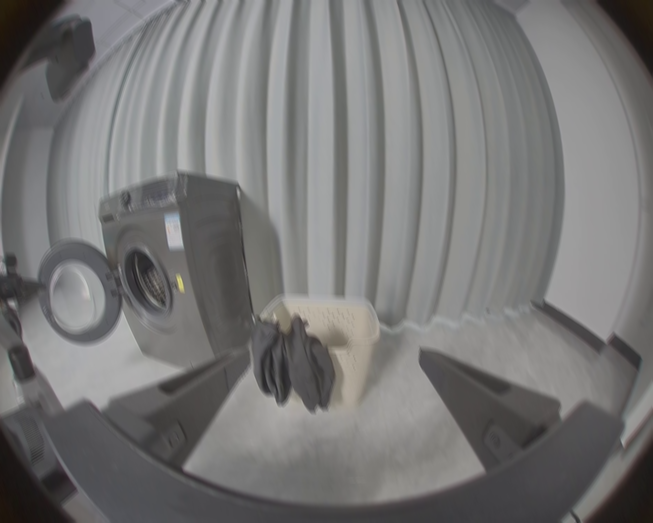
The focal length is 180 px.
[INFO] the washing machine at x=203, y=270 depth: 58.1 centimeters
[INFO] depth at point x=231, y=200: 76.5 centimeters
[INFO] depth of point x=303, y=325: 53.1 centimeters
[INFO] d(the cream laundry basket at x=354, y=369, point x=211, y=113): 146.2 centimeters
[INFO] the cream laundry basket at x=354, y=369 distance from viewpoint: 51.6 centimeters
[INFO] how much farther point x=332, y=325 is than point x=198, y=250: 20.4 centimeters
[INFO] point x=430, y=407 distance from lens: 53.5 centimeters
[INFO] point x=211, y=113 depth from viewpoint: 77.1 centimeters
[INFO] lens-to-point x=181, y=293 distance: 54.2 centimeters
